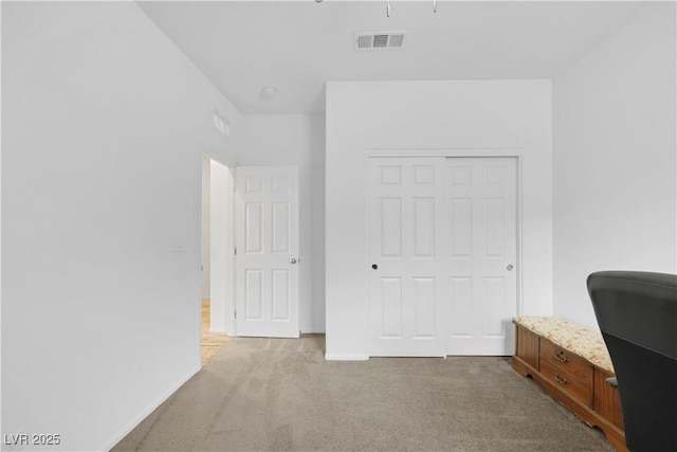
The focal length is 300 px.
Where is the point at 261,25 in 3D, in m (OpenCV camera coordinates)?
(-0.55, -1.44, 2.15)

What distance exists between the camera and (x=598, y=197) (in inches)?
94.7

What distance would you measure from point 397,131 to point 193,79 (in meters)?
1.94

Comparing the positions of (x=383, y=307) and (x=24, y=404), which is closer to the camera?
(x=24, y=404)

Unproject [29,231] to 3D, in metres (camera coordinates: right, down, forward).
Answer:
(-1.35, 0.02, 1.29)

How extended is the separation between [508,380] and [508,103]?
259cm

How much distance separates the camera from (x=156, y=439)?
70.8 inches

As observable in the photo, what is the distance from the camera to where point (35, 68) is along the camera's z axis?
1334mm

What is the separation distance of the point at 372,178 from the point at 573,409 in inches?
93.3

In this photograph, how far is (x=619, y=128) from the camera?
222 centimetres

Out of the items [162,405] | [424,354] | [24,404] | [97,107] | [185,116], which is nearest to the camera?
[24,404]

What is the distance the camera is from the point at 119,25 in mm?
1781

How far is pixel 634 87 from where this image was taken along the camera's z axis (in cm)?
211

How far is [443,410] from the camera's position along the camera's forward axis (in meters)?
2.10

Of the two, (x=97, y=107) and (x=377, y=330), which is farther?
(x=377, y=330)

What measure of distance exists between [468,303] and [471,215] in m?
0.90

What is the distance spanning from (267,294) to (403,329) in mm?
1635

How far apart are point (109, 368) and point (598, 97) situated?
13.0 ft

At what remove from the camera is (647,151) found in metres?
2.01

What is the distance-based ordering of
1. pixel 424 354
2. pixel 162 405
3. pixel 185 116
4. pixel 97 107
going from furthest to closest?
pixel 424 354 > pixel 185 116 > pixel 162 405 > pixel 97 107

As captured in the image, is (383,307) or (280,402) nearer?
(280,402)

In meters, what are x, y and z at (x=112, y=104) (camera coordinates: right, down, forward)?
(-1.33, -0.72, 1.75)

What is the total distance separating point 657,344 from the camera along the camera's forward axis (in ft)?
2.66
